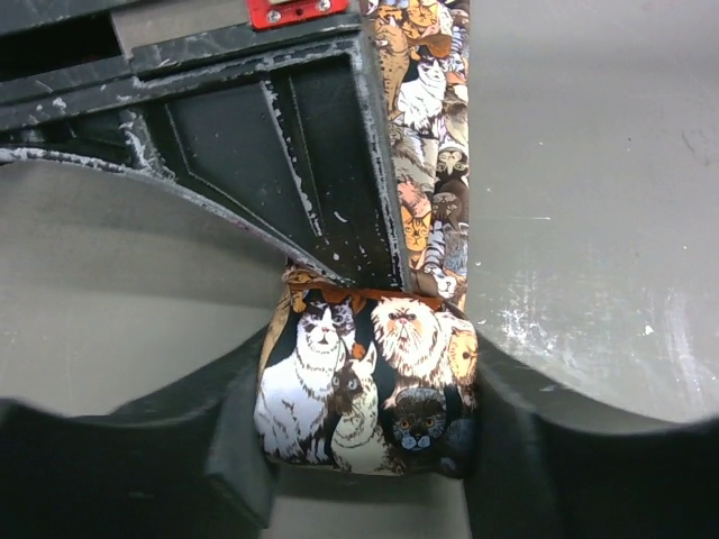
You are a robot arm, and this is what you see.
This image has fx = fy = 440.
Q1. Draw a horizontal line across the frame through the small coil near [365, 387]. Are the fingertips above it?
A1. Yep

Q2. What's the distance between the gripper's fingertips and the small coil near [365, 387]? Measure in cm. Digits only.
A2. 4.8

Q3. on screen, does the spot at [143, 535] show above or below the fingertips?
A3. Below

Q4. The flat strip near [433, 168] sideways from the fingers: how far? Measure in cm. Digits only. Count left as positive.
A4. -1.9

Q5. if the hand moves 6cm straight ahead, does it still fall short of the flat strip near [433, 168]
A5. Nope

